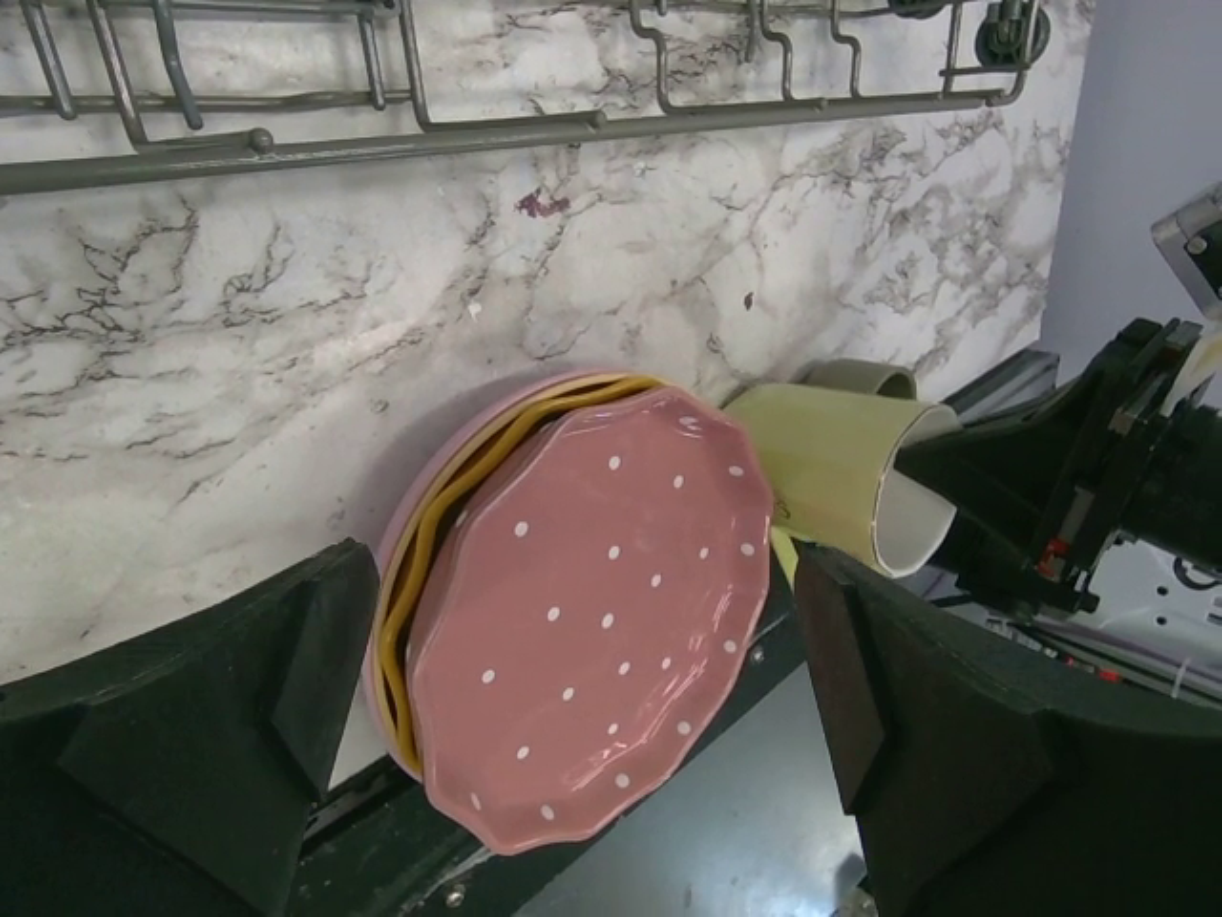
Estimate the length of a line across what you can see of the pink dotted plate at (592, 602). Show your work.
True size ~ 18.8 cm
Edge pixels: (457, 821), (716, 410)
Size in the image = sqrt((716 - 457)**2 + (821 - 410)**2) = 486 px
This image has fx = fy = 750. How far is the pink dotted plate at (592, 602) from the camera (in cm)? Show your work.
Distance from the camera = focal length * true size / size in the image = 750 * 18.8 / 486 = 29.0 cm
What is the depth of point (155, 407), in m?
0.223
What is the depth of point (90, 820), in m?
0.070
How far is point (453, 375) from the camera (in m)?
0.291
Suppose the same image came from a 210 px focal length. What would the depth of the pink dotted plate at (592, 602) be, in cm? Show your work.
Distance from the camera = focal length * true size / size in the image = 210 * 18.8 / 486 = 8.1 cm
